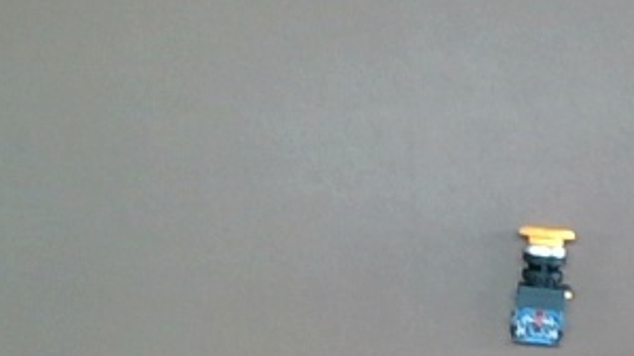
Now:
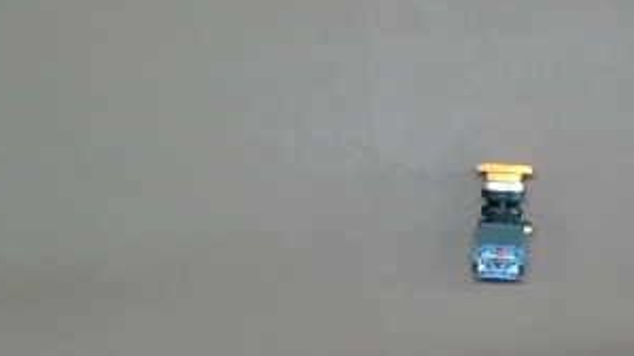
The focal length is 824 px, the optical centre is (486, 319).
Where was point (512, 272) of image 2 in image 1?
[551, 337]
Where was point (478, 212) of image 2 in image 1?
[518, 275]
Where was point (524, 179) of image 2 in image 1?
[566, 243]
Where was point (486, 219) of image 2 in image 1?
[527, 282]
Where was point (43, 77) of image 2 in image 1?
[88, 125]
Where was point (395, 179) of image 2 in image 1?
[435, 238]
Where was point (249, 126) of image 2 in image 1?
[291, 180]
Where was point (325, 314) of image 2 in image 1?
out of view
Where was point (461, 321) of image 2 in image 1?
out of view
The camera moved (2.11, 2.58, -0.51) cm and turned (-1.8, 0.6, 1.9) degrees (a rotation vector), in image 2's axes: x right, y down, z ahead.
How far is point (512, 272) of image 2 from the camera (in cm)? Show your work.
In image 1: (551, 337)
Lens distortion: small
Without the rotation = (551, 337) rotated by (1.8, -0.6, -1.9) degrees = (542, 309)
Shift in y = 309 − 272 = 37 px
Pixels from centre = 309 − 319 = -10 px
Depth = (focal length × move down − pixels from centre × move ahead) / shift = (824 × 2.58 − (-10) × (-0.51)) / 37 = (2125.92 − 5.1) / 37 = 2120.82 / 37 = 57.3 cm
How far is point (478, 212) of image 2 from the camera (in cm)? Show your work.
In image 1: (518, 275)
Lens distortion: small
Without the rotation = (518, 275) rotated by (1.8, -0.6, -1.9) degrees = (508, 248)
Shift in y = 248 − 212 = 36 px
Pixels from centre = 248 − 319 = -71 px
Depth = (focal length × move down − pixels from centre × move ahead) / shift = (824 × 2.58 − (-71) × (-0.51)) / 36 = (2125.92 − 36.21) / 36 = 2089.71 / 36 = 58.0 cm
